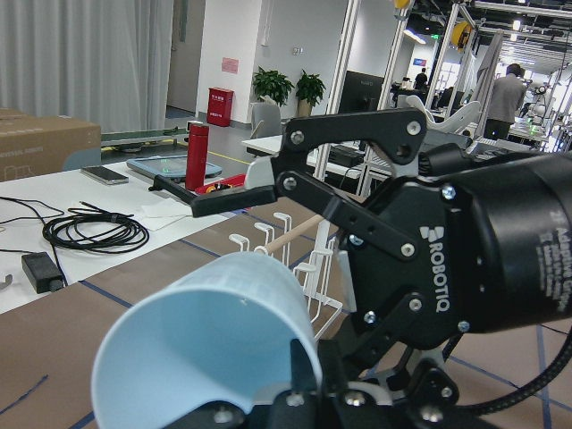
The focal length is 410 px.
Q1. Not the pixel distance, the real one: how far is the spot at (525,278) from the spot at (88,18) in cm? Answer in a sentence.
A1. It's about 431 cm.

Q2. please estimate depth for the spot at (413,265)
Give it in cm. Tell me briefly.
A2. Somewhere near 19 cm.

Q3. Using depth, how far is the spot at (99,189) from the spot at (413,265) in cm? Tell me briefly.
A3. approx 126 cm

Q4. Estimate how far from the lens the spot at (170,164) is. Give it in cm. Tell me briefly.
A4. About 152 cm from the camera.

